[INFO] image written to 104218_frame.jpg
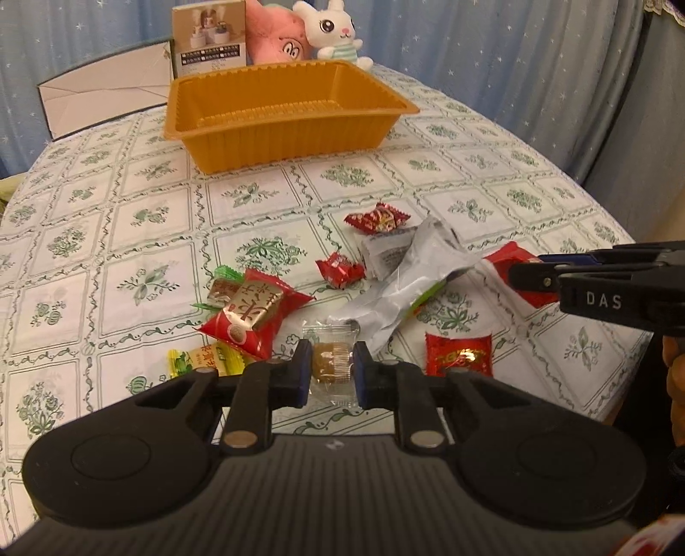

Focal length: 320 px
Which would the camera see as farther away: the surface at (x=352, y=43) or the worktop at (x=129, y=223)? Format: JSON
{"answer": "surface at (x=352, y=43)"}
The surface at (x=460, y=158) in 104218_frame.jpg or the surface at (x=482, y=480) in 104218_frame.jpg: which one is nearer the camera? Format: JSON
{"answer": "surface at (x=482, y=480) in 104218_frame.jpg"}
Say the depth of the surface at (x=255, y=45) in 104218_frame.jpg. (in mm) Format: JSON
{"answer_mm": 487}
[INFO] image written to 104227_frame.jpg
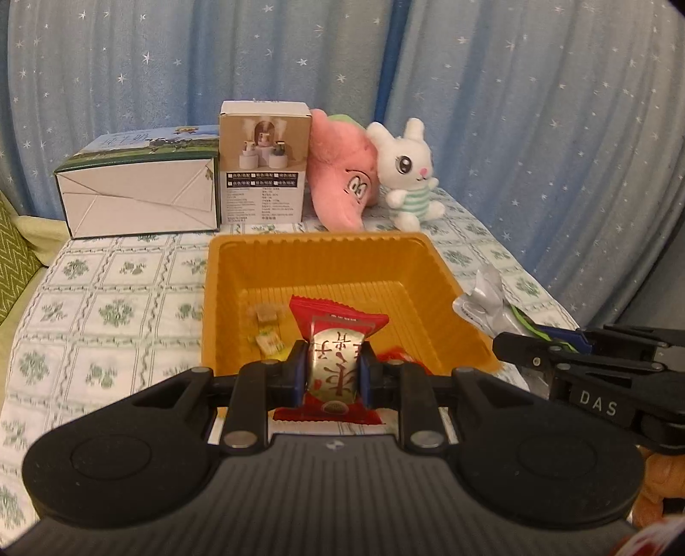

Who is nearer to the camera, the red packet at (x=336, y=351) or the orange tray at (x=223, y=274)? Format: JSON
{"answer": "red packet"}
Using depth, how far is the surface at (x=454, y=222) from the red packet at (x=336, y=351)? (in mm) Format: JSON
{"answer_mm": 545}
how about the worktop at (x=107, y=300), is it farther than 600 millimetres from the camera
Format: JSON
{"answer": false}
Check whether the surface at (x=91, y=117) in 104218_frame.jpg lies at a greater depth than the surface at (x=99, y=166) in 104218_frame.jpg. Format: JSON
{"answer": true}
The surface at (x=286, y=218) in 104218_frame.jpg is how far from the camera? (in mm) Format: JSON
{"answer_mm": 271}
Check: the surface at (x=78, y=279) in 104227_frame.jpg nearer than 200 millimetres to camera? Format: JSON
{"answer": false}
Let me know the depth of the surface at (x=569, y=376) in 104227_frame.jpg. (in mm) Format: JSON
{"answer_mm": 109}
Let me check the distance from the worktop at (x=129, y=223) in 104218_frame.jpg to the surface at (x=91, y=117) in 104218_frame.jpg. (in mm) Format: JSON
{"answer_mm": 365}
